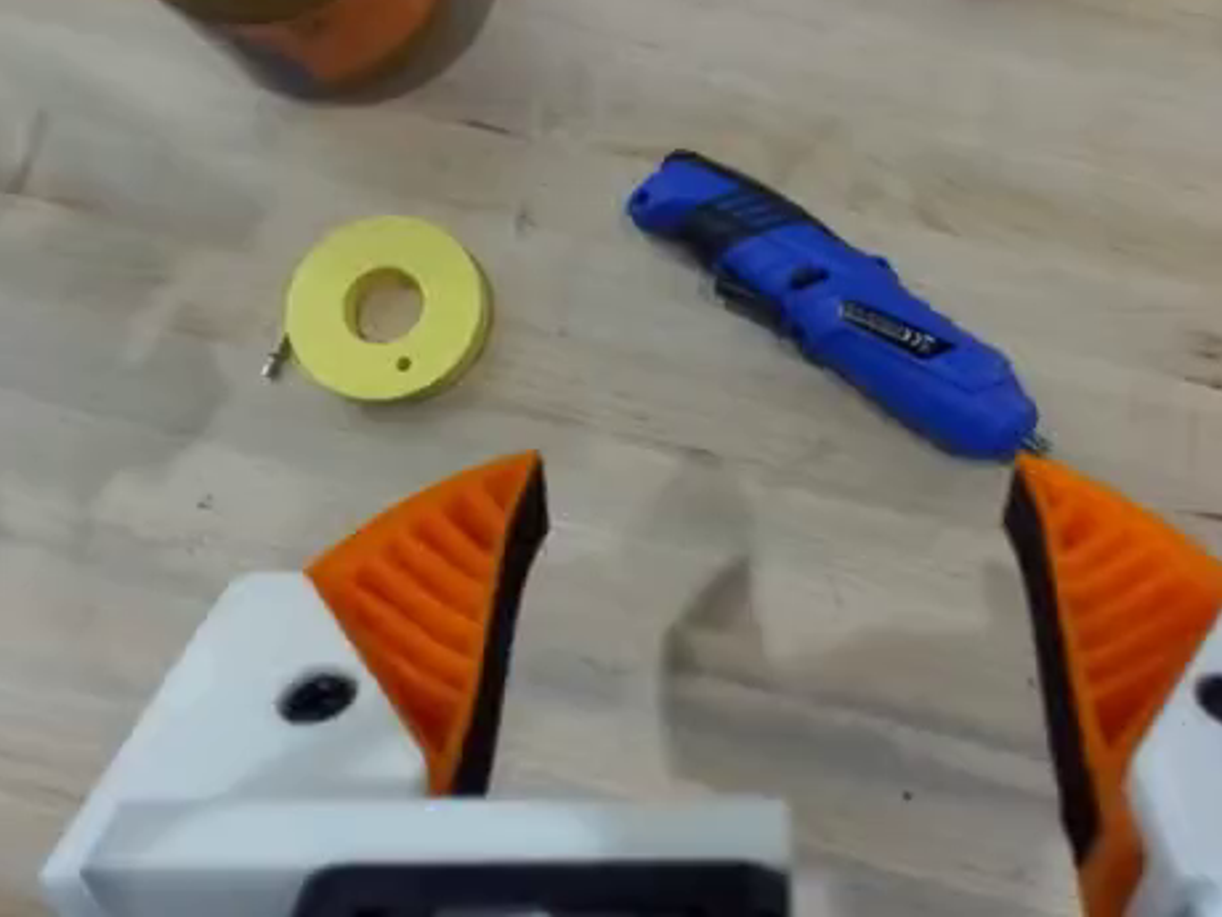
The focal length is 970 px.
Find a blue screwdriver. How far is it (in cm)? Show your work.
Pixel: (832, 309)
Endpoints: (808, 359), (878, 259)
Apparent size = √((878 − 808)² + (359 − 259)²) = 122 px
Real size ≈ 5.4 cm
Distance from the camera = focal length × real size / apparent size = 970 × 5.4 / 122 = 42.9 cm
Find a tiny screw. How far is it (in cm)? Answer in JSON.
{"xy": [277, 360], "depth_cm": 45.5}
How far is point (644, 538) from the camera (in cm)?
43.9
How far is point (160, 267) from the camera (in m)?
0.46
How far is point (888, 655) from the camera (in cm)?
42.9
